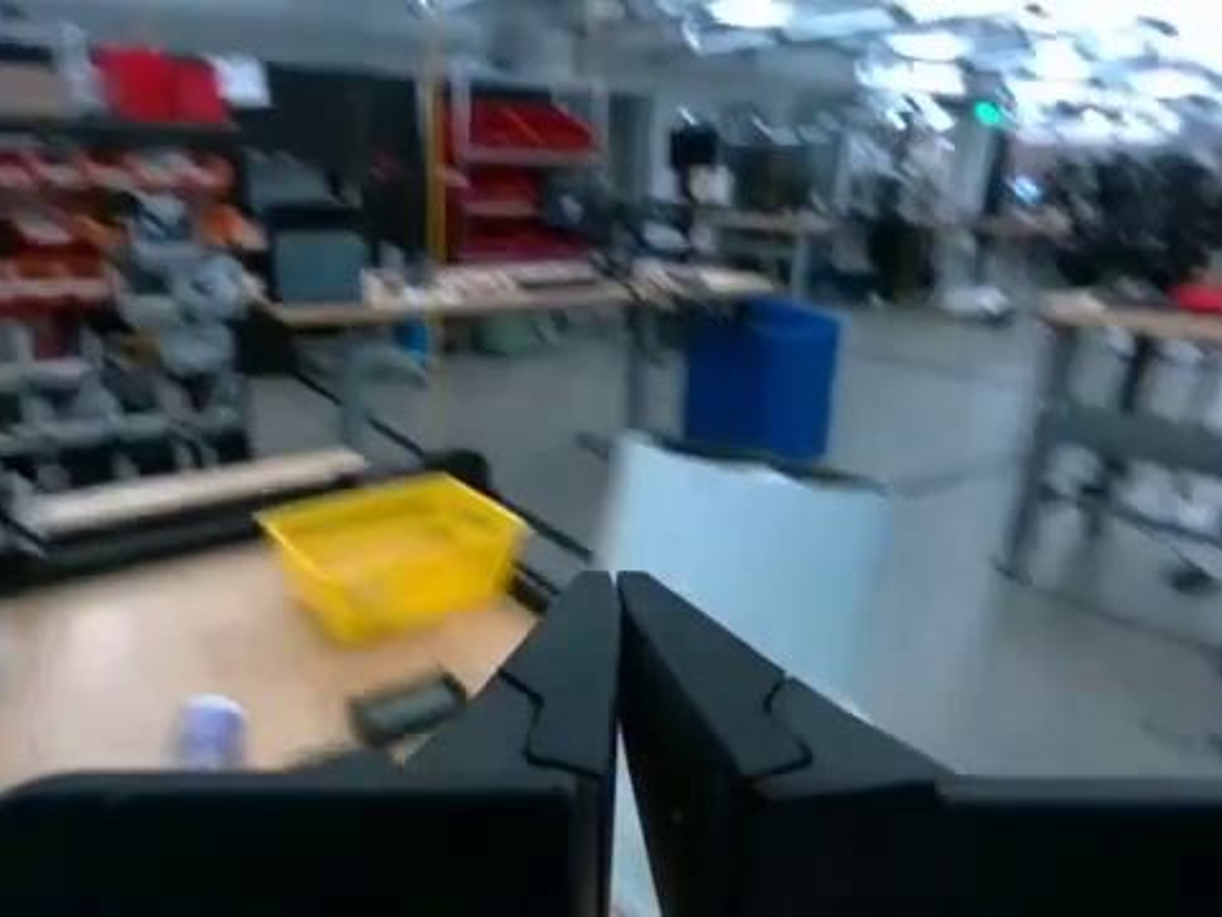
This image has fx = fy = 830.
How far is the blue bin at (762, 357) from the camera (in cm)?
309.7
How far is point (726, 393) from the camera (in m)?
3.149
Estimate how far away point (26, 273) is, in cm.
190.0
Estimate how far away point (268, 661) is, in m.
0.514
